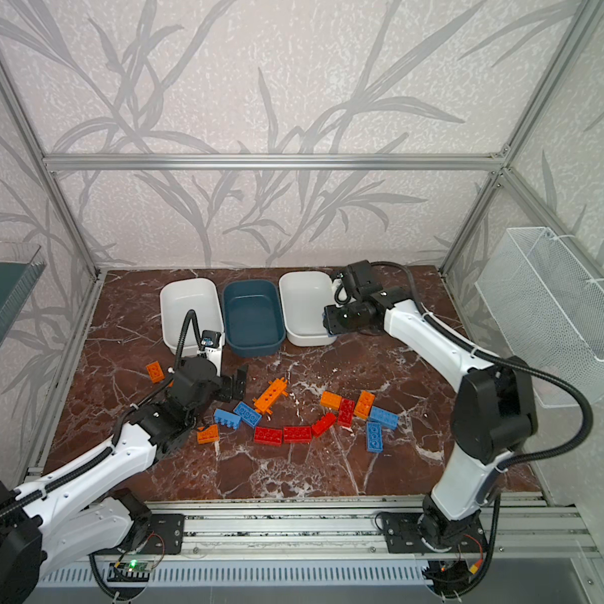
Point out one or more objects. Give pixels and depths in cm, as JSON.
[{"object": "blue lego brick", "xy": [374, 436], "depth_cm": 86.3}, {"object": "blue lego brick", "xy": [379, 416], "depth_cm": 89.0}, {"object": "red lego brick upright", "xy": [347, 407], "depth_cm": 91.3}, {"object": "small orange lego brick", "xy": [153, 369], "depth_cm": 97.4}, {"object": "red lego brick", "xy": [263, 436], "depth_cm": 86.4}, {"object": "teal plastic bin", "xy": [255, 321], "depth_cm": 108.7}]
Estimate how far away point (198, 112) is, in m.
0.887
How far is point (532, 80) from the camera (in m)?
0.833
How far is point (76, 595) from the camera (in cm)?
70.1
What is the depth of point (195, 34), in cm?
76.6
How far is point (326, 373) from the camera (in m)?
0.990
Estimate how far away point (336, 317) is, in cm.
82.1
